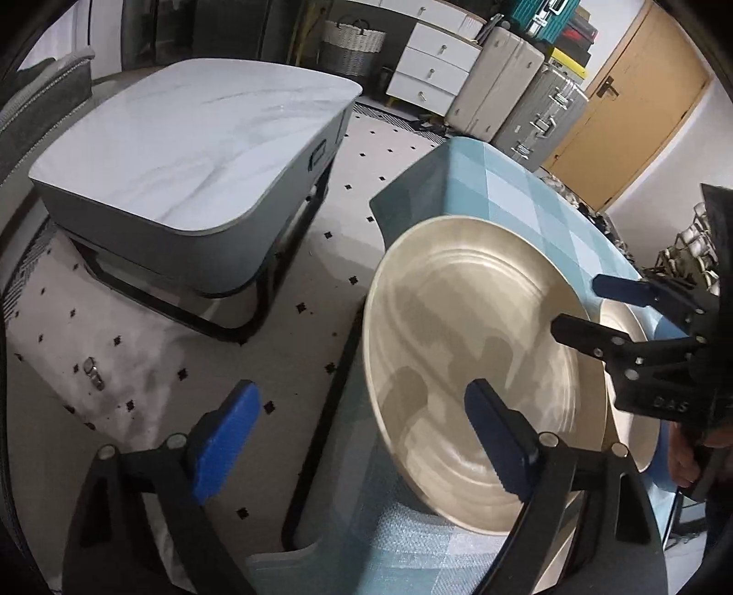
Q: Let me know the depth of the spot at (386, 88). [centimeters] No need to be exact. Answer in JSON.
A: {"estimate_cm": 117}
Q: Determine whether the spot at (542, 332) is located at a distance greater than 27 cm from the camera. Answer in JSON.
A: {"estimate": false}
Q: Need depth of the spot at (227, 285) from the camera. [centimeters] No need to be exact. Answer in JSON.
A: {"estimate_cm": 34}
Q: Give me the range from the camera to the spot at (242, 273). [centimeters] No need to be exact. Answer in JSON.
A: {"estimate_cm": 34}
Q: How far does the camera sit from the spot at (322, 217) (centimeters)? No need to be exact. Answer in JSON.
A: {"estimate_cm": 74}
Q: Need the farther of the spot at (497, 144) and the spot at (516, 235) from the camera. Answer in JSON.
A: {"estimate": "spot at (497, 144)"}
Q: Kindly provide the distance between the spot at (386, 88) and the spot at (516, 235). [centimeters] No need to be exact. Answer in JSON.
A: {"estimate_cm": 148}
